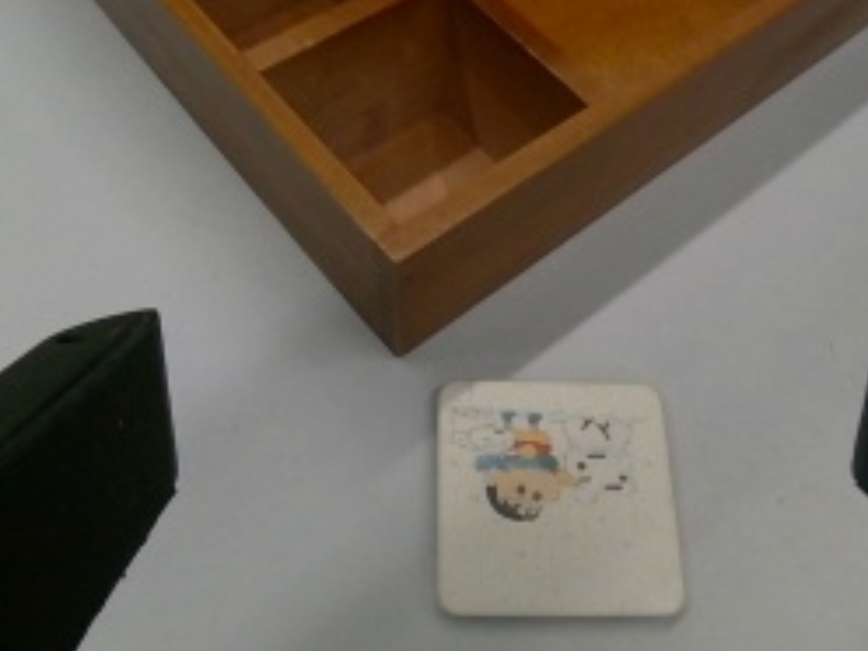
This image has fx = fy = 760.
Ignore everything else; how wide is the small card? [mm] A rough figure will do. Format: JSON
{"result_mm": 58}
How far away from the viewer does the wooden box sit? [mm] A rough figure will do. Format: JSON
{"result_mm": 204}
